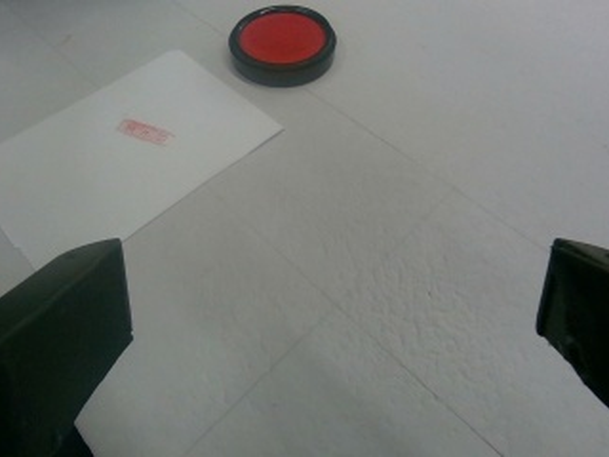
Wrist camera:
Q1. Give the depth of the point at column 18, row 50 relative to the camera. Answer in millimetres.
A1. 273

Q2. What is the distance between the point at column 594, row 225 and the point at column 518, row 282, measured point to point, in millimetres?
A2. 56

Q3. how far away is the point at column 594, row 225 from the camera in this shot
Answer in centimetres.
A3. 20.9

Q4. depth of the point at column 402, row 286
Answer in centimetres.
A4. 19.0

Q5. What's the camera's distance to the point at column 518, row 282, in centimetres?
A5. 19.2

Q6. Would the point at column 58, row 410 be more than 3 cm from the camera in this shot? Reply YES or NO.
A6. YES

